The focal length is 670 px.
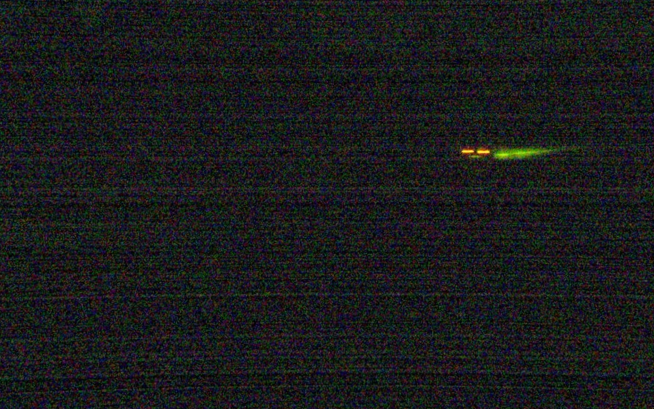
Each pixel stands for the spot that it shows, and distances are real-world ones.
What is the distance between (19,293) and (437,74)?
229 feet

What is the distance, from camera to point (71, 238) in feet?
27.2

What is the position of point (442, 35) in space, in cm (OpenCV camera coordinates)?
(1328, -1862, 7540)

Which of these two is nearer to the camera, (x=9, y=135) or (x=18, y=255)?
(x=18, y=255)

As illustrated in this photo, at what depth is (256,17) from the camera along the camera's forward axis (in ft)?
147

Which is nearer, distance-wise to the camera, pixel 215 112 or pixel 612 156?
pixel 215 112

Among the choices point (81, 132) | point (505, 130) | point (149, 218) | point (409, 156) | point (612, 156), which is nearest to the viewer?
point (149, 218)

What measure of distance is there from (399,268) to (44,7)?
2937 inches

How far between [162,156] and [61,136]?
2888 millimetres

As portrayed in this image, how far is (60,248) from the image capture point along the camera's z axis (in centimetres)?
897

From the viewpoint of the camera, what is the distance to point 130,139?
19.8 m

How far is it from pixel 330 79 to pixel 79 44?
17276 millimetres

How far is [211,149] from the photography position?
66.9 ft

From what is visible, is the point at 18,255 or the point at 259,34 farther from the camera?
the point at 259,34

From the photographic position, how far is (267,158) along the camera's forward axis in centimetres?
2023

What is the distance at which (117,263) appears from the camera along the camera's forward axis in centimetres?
783

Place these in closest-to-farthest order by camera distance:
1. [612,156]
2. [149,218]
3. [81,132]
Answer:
1. [149,218]
2. [81,132]
3. [612,156]

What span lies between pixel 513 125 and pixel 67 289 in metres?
72.5

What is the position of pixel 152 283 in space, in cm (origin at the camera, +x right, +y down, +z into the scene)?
(-175, 75, 696)

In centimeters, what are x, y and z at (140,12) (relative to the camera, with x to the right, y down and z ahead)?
(-1687, -1679, 6118)

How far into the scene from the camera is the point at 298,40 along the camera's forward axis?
4694 centimetres

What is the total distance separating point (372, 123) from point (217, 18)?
15752 millimetres

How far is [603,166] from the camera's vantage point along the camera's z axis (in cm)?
4692
